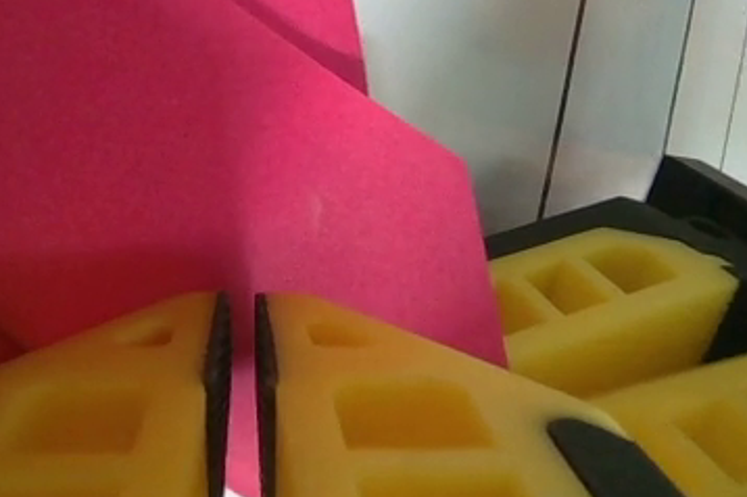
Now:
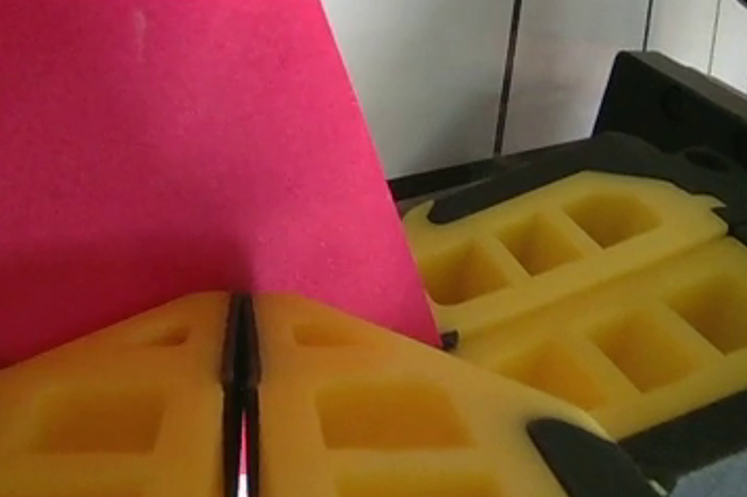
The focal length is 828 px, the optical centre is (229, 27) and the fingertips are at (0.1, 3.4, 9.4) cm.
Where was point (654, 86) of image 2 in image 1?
[701, 191]
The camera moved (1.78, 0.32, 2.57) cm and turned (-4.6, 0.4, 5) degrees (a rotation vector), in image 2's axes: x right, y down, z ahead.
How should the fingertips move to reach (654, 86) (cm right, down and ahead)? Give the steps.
Same point in image 1: (701, 191)
Lens distortion: too large to triangulate
Estimated depth ≈ 14.9 cm
Right of the camera = (x - centre x) * depth / focal length = (654 - 229) * 14.9 / 828 = 7.6 cm
Down from the camera = (y - centre y) * depth / focal length = (86 - 27) * 14.9 / 828 = 1.1 cm
From the fingertips = (right, down, depth) - fingertips = (7.6, 1.1, 14.9) - (0.1, 3.4, 9.4) = (7.5, -2.3, 5.5) cm
Between the fingers? no
